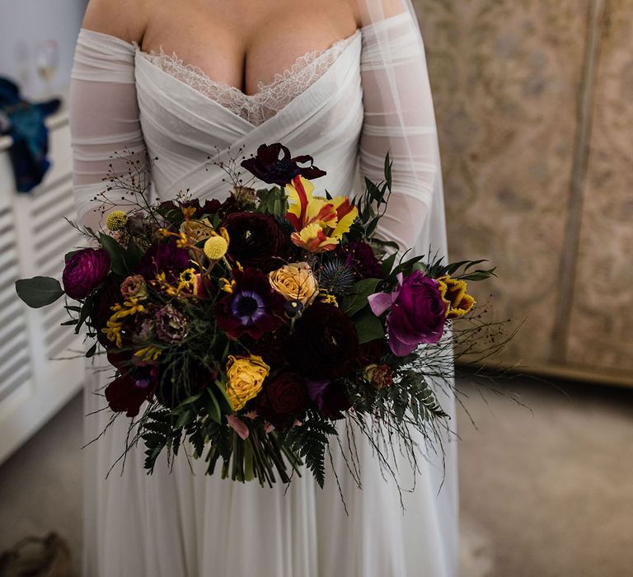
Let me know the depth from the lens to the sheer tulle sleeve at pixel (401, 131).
About 1.364m.
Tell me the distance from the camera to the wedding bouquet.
About 1.050m.
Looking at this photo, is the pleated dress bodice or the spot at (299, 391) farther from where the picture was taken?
The pleated dress bodice.
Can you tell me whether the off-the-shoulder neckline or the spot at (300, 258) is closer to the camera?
The spot at (300, 258).
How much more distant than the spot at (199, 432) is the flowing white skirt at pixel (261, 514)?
About 0.191m.
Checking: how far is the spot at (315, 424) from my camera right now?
About 1.121m.
